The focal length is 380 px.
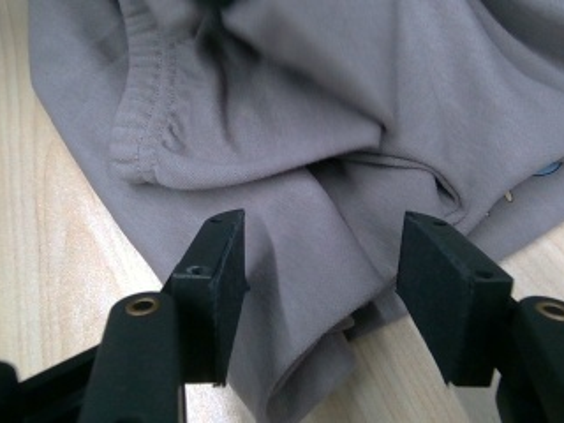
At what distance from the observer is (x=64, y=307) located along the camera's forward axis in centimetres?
13.4

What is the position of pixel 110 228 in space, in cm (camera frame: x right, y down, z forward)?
(-6.5, 0.6, 14.5)

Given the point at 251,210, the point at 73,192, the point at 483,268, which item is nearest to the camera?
the point at 483,268

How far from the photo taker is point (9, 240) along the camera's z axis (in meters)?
0.147

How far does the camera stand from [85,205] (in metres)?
0.150

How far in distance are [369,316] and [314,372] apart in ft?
0.093

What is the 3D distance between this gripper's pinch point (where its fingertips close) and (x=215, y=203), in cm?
3.1

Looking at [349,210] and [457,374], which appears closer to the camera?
[457,374]

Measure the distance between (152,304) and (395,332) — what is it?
0.257 ft

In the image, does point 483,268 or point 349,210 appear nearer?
point 483,268

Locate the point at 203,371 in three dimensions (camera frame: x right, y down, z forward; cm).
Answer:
(-1.4, 2.8, 6.8)

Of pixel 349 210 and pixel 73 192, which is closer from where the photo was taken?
pixel 349 210

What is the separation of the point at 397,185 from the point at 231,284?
5.7cm

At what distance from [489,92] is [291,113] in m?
0.067

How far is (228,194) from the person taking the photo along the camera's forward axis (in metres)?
0.114

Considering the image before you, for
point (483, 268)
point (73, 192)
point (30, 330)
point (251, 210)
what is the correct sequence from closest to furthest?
point (483, 268), point (251, 210), point (30, 330), point (73, 192)

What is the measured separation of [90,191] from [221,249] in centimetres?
10.1

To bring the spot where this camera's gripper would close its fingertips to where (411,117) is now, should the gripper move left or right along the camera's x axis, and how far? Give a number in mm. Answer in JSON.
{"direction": "right", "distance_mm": 30}

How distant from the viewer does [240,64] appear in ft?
0.400

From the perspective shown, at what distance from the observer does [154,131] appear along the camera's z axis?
11.8cm

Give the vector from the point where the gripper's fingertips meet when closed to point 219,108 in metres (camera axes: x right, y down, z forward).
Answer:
(-0.029, -0.038, 0.005)

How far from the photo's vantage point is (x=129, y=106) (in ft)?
0.410

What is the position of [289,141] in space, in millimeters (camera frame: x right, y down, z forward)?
(2, -20, 109)

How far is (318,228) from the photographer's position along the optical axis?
0.096 metres

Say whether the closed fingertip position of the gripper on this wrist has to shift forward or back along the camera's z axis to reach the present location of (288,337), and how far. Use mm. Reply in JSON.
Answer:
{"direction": "back", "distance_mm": 29}

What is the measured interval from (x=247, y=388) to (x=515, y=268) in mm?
96

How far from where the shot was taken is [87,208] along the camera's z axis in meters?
0.149
